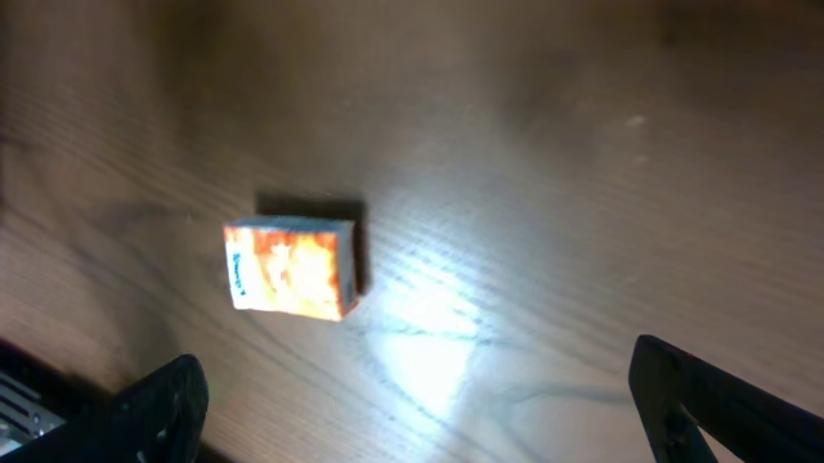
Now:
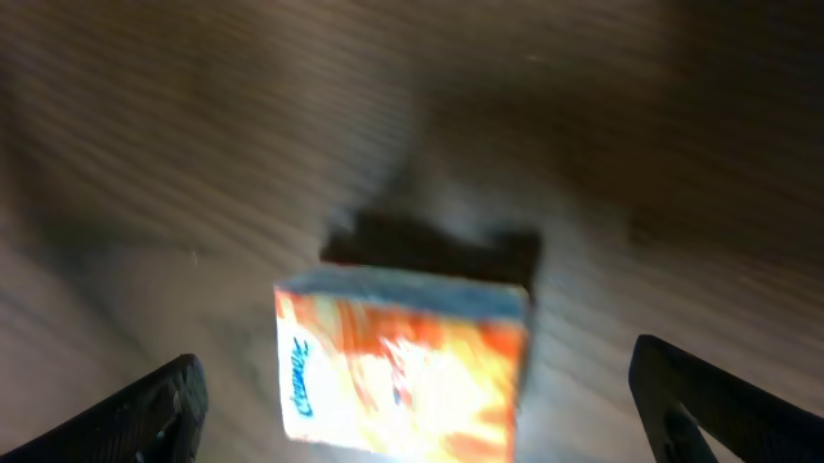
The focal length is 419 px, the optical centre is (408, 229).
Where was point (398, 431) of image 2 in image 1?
[284, 295]
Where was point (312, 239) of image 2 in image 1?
[250, 204]
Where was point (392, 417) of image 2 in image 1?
[280, 287]
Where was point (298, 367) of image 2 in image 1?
[235, 266]
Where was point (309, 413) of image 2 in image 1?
[243, 292]
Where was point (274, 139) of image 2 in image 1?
[228, 149]
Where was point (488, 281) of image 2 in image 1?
[338, 221]
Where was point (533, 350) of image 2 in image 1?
[367, 259]
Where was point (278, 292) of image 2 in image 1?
[225, 227]
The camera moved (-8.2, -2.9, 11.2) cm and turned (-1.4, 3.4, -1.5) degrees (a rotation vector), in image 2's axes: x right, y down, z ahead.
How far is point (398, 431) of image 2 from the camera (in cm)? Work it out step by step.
Same point in image 1: (284, 295)
Lens distortion: small
Corrected for the turn = (284, 295) rotated by (1.4, -3.4, 1.5) degrees = (255, 282)
Parallax in y = 282 - 431 = -149 px
Pixels from centre = 282 - 229 = 53 px
Depth = (focal length * move down - pixels from centre * move ahead) / parallax = (419 * (-2.9) - 53 * 11.2) / (-149) = (-1215.1 - 593.6) / (-149) = -1808.7 / (-149) = 12.1 cm
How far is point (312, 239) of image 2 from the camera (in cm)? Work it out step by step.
Same point in image 1: (250, 204)
Lens distortion: small
Corrected for the turn = (250, 204) rotated by (1.4, -3.4, 1.5) degrees = (221, 188)
Parallax in x = 221 - 312 = -91 px
Pixels from centre = 221 - 408 = -187 px
Depth = (focal length * move right - pixels from centre * move ahead) / parallax = (419 * (-8.2) - (-187) * 11.2) / (-91) = (-3435.8 - (-2094.4)) / (-91) = -1341.4 / (-91) = 14.7 cm
